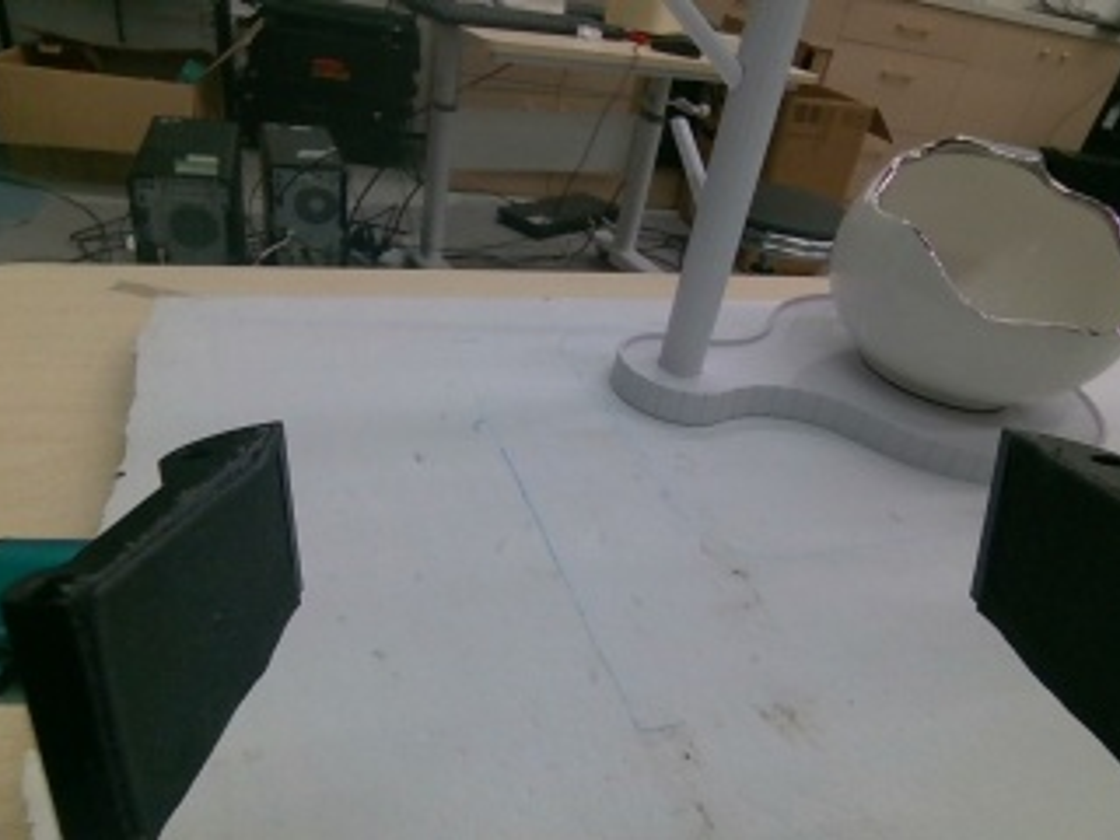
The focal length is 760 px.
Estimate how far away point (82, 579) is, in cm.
5.6
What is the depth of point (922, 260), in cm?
31.1
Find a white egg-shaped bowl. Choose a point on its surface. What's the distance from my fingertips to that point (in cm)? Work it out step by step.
Where the fingertips would meet: at (630, 462), depth: about 11.2 cm
White egg-shaped bowl: at (995, 285), depth: about 39.5 cm
Ahead = object depth - fingertip depth = 39.5 - 11.2 = 28.3 cm
Right of the fingertips: about 21.9 cm
Down from the fingertips: about -7.6 cm
Total distance = sqrt(ahead^2 + right^2 + down^2) = sqrt(28.3^2 + 21.9^2 + (-7.6)^2) = 36.6 cm
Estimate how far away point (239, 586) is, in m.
0.078
